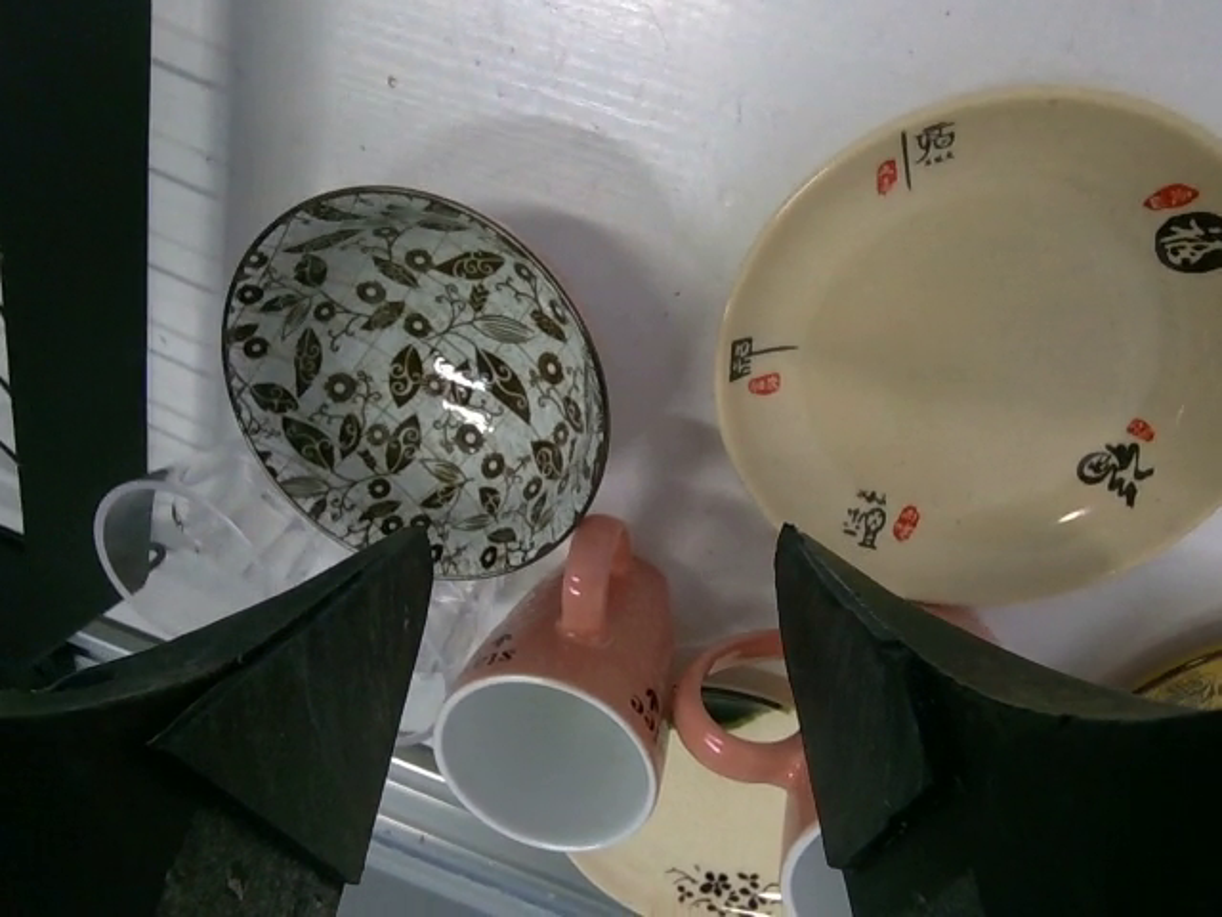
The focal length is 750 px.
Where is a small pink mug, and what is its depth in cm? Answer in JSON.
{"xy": [548, 746], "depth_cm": 23.6}
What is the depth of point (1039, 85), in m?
0.182
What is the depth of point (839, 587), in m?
0.109
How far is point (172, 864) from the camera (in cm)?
6.9
